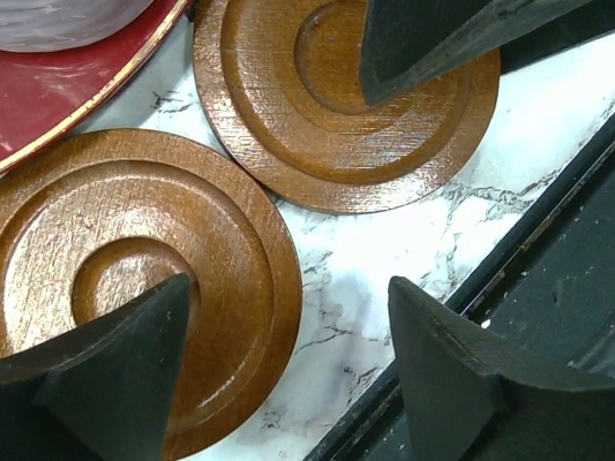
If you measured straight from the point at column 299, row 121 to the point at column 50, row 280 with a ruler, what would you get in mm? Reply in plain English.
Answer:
The estimated distance from the point at column 50, row 280 to the point at column 299, row 121 is 96 mm.
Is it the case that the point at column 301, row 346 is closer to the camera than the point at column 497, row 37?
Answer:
Nope.
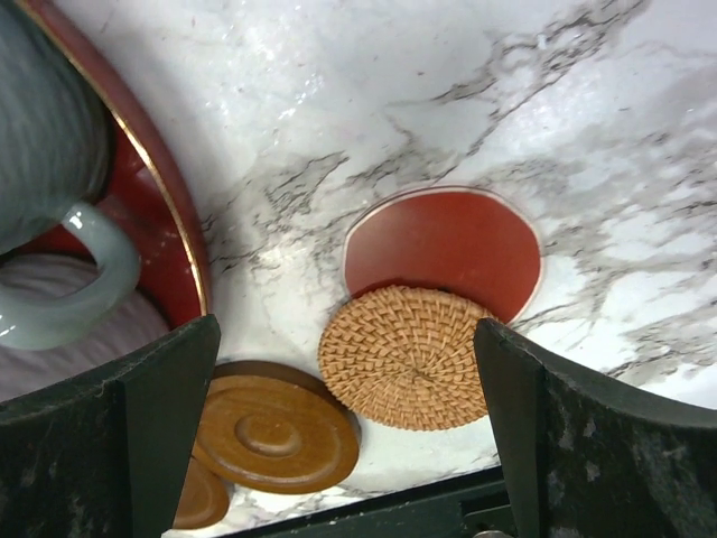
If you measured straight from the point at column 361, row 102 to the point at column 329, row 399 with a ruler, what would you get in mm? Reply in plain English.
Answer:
The estimated distance from the point at column 329, row 399 to the point at column 361, row 102 is 154 mm.
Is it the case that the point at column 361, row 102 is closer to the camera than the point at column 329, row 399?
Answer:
Yep.
